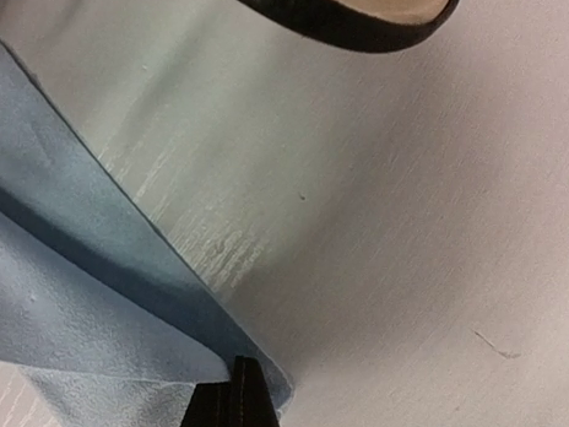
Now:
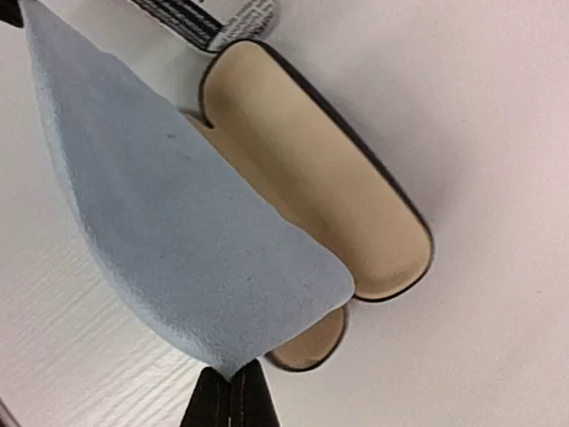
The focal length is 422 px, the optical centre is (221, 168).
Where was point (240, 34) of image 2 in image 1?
out of view
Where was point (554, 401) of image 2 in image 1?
out of view
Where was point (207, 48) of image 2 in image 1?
out of view
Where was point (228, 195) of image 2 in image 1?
moved
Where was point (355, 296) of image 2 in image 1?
out of view
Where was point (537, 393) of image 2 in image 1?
out of view
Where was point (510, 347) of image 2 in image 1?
out of view
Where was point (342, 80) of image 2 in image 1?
out of view
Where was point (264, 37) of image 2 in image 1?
out of view
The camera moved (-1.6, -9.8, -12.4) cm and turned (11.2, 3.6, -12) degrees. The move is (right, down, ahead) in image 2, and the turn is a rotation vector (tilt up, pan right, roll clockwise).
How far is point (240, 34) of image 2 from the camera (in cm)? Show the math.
Same point in image 1: out of view, so can't triangulate
Estimated depth ≈ 23.2 cm
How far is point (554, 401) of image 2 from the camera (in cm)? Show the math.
Same point in image 1: out of view, so can't triangulate
Estimated depth ≈ 19.0 cm
